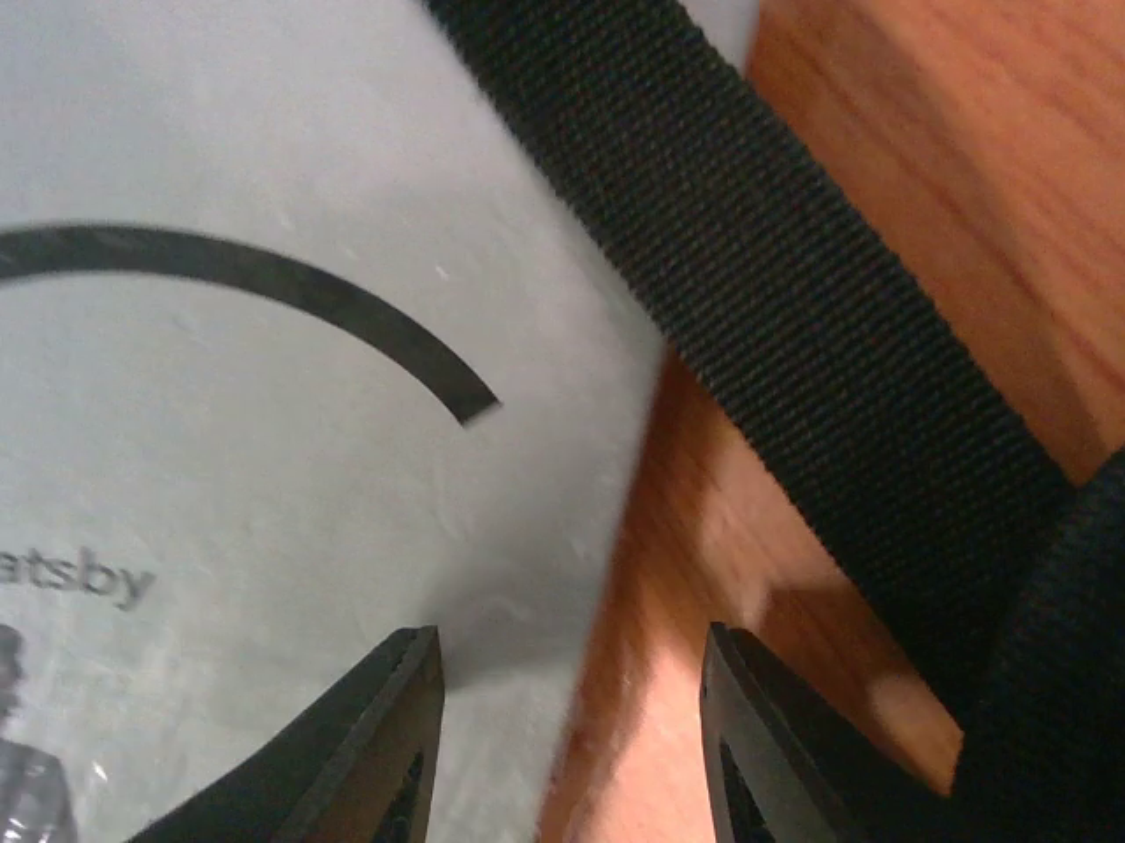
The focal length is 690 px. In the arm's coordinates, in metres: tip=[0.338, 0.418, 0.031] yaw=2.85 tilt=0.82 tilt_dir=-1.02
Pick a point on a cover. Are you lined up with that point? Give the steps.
Cover: pixel (264, 352)
Going straight down, the gripper lands at: (628, 643)
Gap right in the image ≈ -0.034 m
Gap up in the image ≈ 0.043 m
Image right, in the arm's axes = (cos(yaw), sin(yaw)) = (cos(2.85), sin(2.85)) = (-0.958, 0.287)
Image up, in the arm's axes = (-sin(yaw), cos(yaw)) = (-0.287, -0.958)
Move = gap right × image right + gap up × image up = -0.034 × (-0.958, 0.287) + 0.043 × (-0.287, -0.958) = (0.020, -0.051) m
Goal = tip + move = (0.338, 0.418) + (0.020, -0.051) = (0.358, 0.367) m
Length of the move = √(0.020² + (-0.051)²) = 0.055 m
Lined up (within 0.02 m)? 0.055 ≥ 0.02, so no
